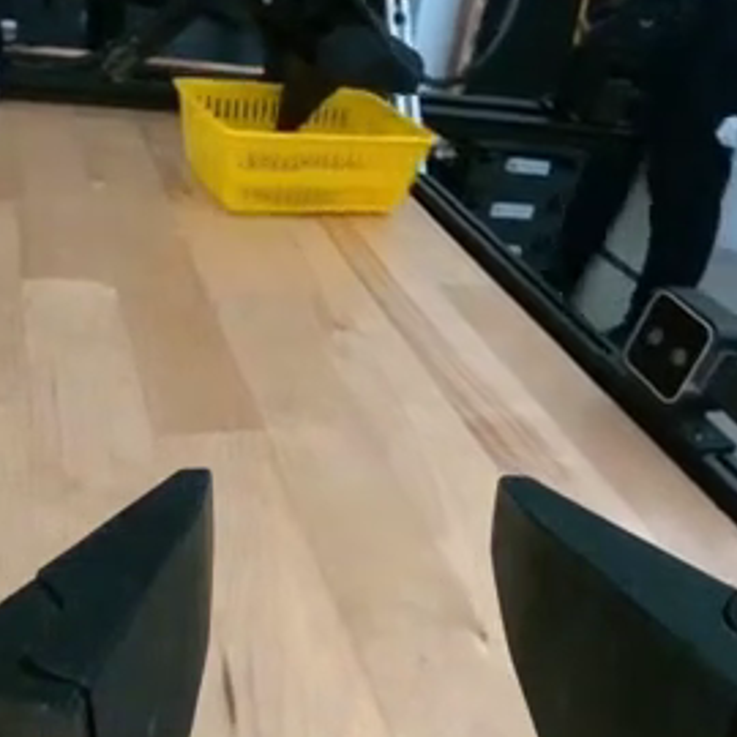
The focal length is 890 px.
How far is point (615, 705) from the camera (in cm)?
7.5
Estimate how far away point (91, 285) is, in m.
0.442
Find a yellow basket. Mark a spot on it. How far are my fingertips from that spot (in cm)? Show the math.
Where the fingertips would meet: pixel (346, 515), depth ≈ 11.0 cm
Yellow basket: pixel (339, 167), depth ≈ 55.6 cm
Ahead = object depth - fingertip depth = 55.6 - 11.0 = 44.6 cm
Right of the fingertips ≈ 3.7 cm
Down from the fingertips ≈ -14.0 cm
Total distance = √(ahead² + right² + down²) = √(44.6² + 3.7² + (-14.0)²) = 46.9 cm
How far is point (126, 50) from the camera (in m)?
0.704
